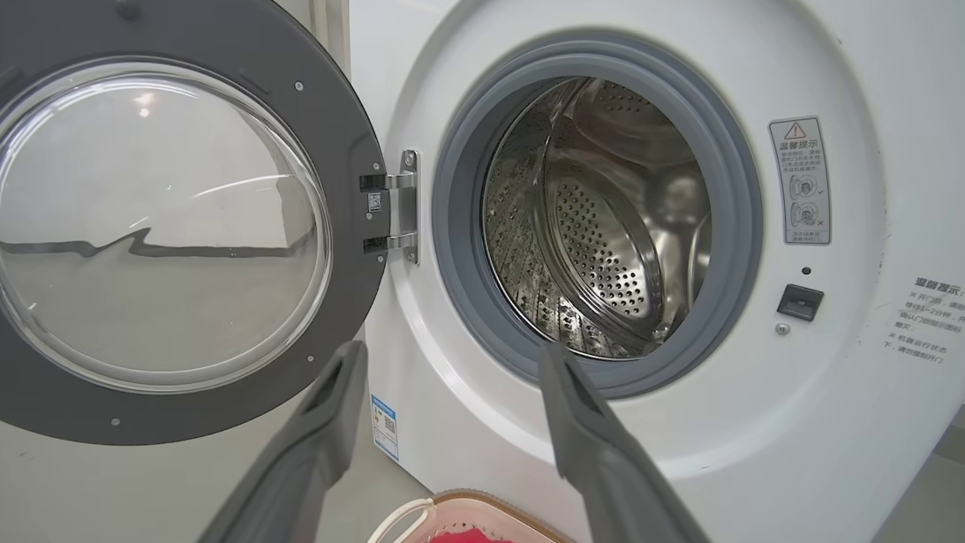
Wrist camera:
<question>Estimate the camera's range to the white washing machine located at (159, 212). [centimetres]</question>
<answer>Close to 37 cm.</answer>
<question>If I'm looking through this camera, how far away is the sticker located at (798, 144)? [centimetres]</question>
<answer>About 27 cm from the camera.</answer>
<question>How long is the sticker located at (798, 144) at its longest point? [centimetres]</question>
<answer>Maybe 8 cm.</answer>
